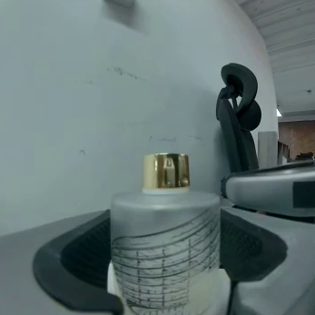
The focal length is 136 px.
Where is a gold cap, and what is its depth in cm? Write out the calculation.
Location: (166, 171)
Edge pixels: (165, 153), (165, 188)
Apparent size = 188 - 153 = 35 px
Real size ≈ 1.9 cm
Distance from the camera = focal length * real size / apparent size = 136 * 1.9 / 35 = 7.4 cm
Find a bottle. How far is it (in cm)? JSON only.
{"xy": [166, 256], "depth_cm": 5.6}
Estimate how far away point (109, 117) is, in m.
0.269
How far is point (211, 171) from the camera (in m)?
0.467
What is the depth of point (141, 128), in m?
0.313
